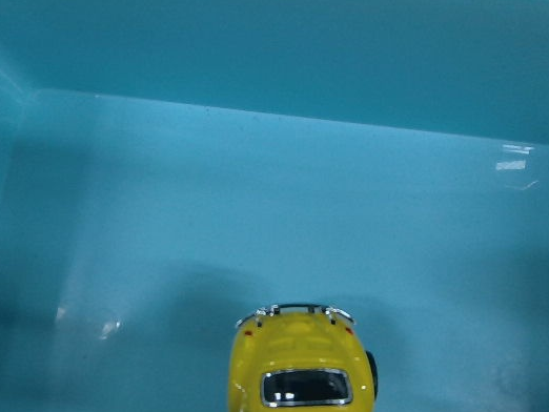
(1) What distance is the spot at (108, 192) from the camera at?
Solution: 23.8cm
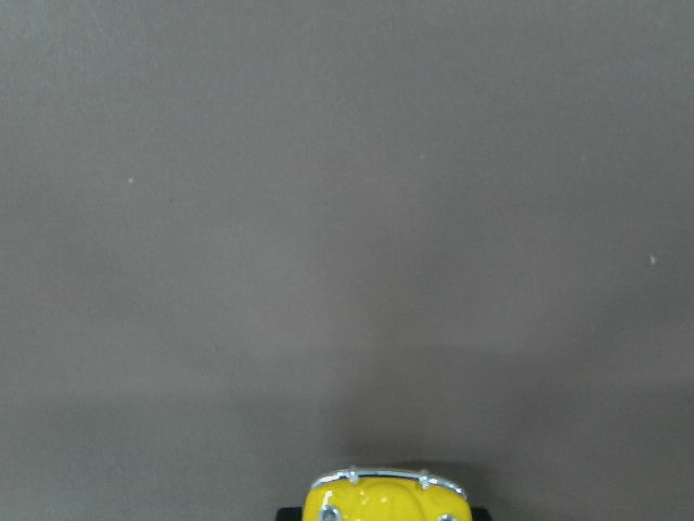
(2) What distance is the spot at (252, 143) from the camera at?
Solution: 15.3cm
